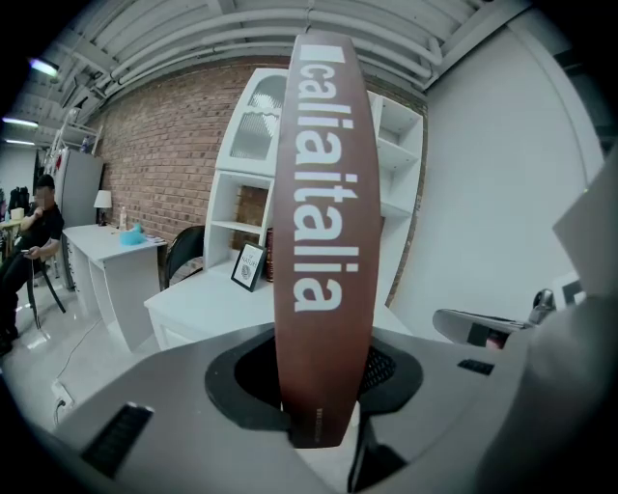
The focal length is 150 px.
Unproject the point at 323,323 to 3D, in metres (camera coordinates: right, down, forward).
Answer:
(0.005, 0.032, 0.058)

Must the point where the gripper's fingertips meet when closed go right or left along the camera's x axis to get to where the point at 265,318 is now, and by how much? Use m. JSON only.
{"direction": "left", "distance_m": 0.164}

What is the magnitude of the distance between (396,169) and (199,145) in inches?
55.70

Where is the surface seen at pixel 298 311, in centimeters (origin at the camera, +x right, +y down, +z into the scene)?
(-0.5, 2.5, 5.6)

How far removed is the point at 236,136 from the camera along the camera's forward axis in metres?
0.547

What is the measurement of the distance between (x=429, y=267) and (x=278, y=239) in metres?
1.109

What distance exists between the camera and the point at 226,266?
2.436 feet

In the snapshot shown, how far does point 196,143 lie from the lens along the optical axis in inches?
31.43

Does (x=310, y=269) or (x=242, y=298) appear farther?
(x=242, y=298)

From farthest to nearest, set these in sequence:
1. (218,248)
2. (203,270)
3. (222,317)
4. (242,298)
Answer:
(218,248), (203,270), (242,298), (222,317)

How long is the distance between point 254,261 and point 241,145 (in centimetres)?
55.3

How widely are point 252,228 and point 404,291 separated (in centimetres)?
114.6

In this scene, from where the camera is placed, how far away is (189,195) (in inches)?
34.18

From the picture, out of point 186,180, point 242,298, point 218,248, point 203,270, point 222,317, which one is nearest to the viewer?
point 222,317

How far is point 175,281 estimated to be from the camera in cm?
96.8

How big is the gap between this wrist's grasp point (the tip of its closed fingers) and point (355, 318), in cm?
5.7

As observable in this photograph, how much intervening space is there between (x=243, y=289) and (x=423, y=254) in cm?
113.9

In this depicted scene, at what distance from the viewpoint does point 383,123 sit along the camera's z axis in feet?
2.410

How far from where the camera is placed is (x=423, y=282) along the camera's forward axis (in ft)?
2.731

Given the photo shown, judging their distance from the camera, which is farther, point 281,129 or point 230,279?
point 230,279

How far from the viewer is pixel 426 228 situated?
88.9cm

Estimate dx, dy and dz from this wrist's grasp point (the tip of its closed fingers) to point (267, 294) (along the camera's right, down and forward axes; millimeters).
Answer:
(-195, 152, 507)

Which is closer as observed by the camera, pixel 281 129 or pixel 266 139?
pixel 281 129

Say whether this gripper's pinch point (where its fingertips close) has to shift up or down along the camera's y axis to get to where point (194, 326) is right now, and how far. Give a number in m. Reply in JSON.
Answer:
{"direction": "down", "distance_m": 0.176}

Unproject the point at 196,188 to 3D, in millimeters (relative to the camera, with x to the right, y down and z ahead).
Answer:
(-830, -439, 864)

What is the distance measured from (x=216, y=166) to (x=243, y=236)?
0.485 m

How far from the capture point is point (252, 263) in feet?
2.056
